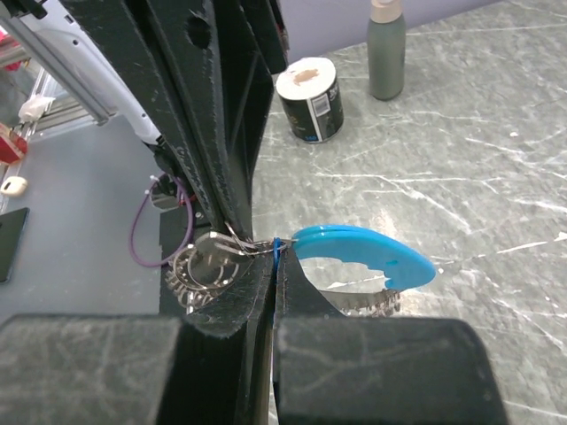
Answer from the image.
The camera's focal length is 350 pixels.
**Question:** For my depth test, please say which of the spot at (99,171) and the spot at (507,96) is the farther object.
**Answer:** Comparing how far the spot at (99,171) and the spot at (507,96) are from the camera, the farther is the spot at (99,171).

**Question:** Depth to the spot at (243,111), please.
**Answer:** The photo places the spot at (243,111) at a depth of 16.4 cm.

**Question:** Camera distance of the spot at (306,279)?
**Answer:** The spot at (306,279) lies at roughly 10.5 cm from the camera.

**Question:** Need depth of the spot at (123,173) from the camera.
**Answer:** The spot at (123,173) has a depth from the camera of 70.2 cm.

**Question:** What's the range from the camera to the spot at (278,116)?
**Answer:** The camera sees the spot at (278,116) at a depth of 68.1 cm.

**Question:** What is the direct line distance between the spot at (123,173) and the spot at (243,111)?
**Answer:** From the spot at (123,173) to the spot at (243,111) it is 62.4 cm.

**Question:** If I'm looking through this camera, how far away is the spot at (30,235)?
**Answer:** The depth of the spot at (30,235) is 68.0 cm.

